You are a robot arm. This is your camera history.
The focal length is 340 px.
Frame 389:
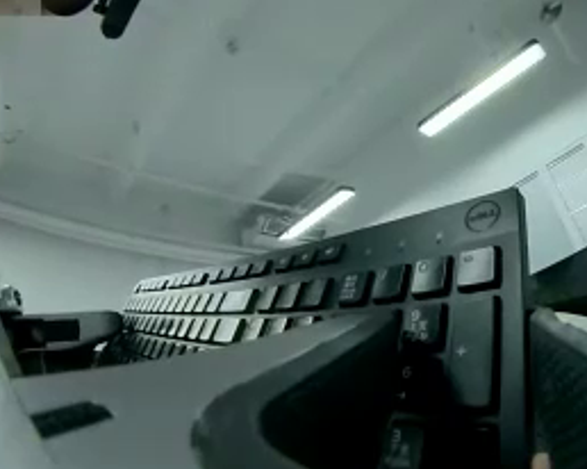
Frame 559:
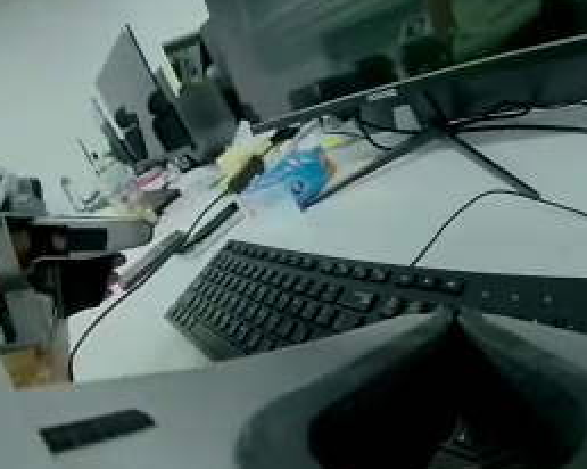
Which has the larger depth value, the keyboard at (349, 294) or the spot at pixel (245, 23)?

spot at pixel (245, 23)

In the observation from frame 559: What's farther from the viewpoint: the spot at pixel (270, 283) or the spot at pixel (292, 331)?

spot at pixel (270, 283)

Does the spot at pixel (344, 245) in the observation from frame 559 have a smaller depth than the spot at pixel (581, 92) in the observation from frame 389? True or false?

True

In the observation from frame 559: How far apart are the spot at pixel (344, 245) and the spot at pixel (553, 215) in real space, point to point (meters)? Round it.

0.2

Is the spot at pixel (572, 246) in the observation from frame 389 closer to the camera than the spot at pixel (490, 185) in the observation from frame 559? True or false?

False

